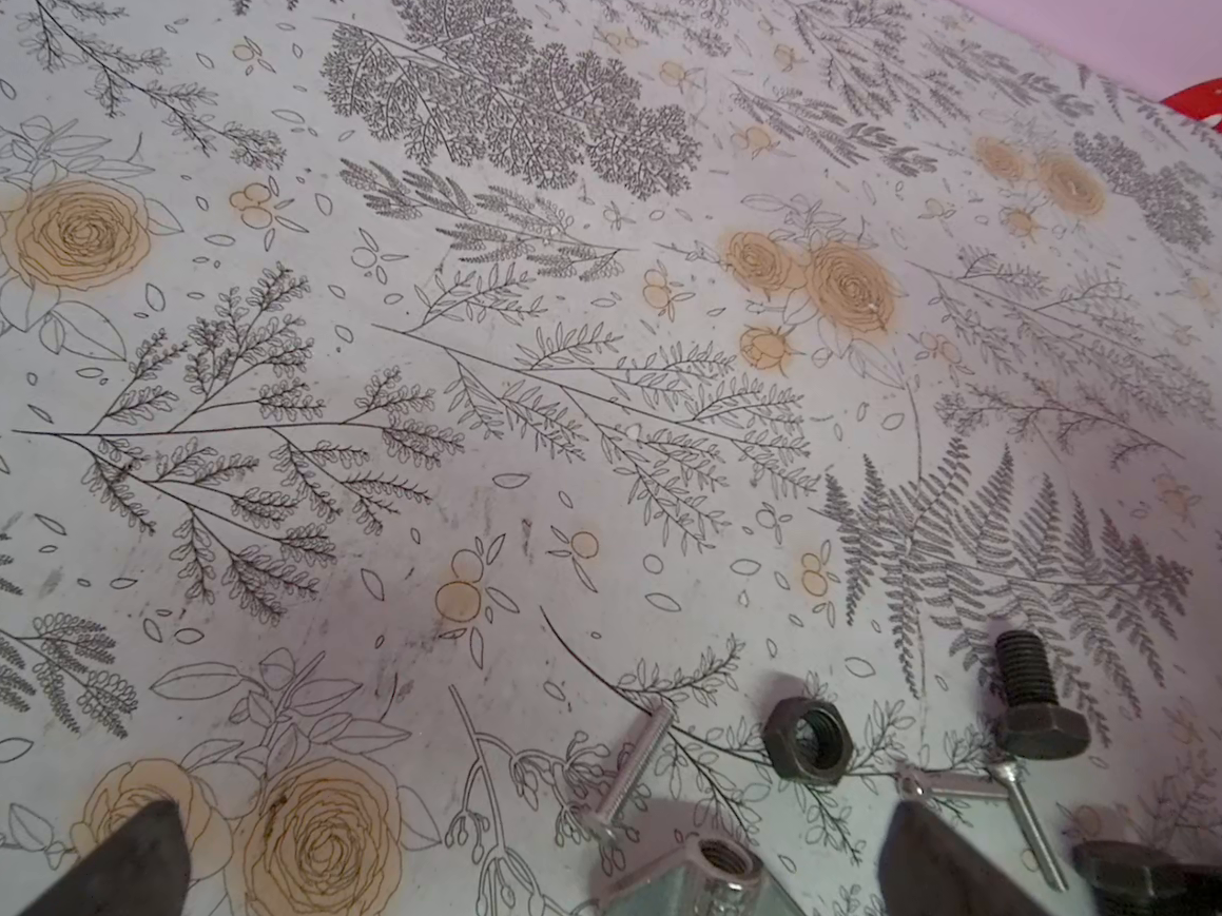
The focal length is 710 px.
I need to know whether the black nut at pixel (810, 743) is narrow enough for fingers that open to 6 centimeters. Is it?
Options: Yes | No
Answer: Yes
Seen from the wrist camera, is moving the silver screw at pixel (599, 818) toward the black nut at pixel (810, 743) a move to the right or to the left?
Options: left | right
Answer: right
